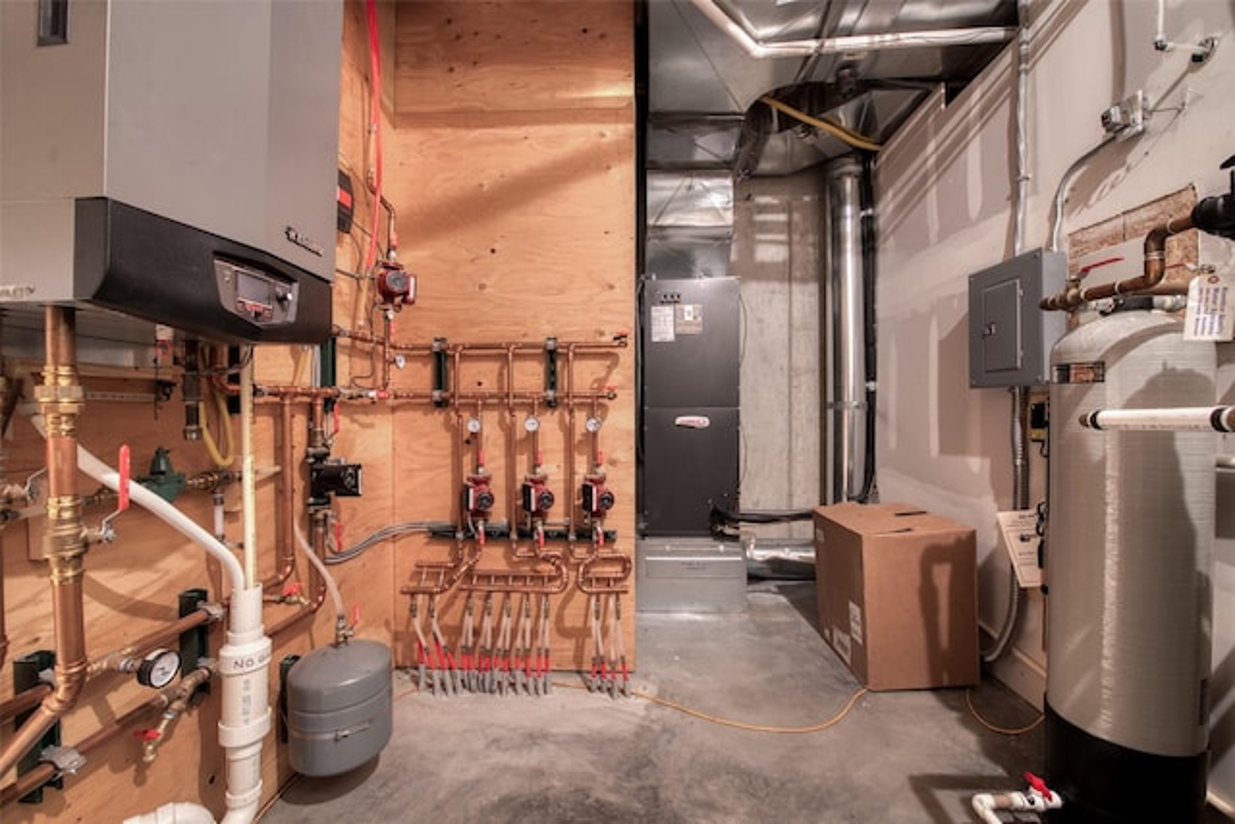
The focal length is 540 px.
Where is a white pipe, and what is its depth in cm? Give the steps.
Position in the image: (157, 508)
Edge pixels: (31, 417), (244, 574)
Size in pixels = sqrt((244 - 31)^2 + (574 - 417)^2) = 265 px
Real size ≈ 48.2 cm
Distance = focal length * real size / size in pixels = 540 * 48.2 / 265 = 98.2 cm
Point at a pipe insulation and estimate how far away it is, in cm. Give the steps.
Position in the image: (1162, 419)
Edge pixels: (1079, 419), (1234, 419)
Size in pixels = 1234 - 1079 = 155 px
Real size ≈ 29.9 cm
Distance = focal length * real size / size in pixels = 540 * 29.9 / 155 = 104.2 cm
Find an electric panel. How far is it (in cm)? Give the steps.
Position in the image: (1014, 321)
Edge pixels: (996, 384), (1035, 249)
Size in pixels = sqrt((1035 - 996)^2 + (384 - 249)^2) = 141 px
Real size ≈ 42.8 cm
Distance = focal length * real size / size in pixels = 540 * 42.8 / 141 = 163.9 cm
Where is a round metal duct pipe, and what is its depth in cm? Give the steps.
Position in the image: (844, 334)
Edge pixels: (840, 500), (844, 157)
Size in pixels = sqrt((844 - 840)^2 + (500 - 157)^2) = 343 px
Real size ≈ 162.5 cm
Distance = focal length * real size / size in pixels = 540 * 162.5 / 343 = 255.8 cm
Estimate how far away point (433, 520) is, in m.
1.913
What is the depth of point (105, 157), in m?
0.784
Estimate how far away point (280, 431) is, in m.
1.427
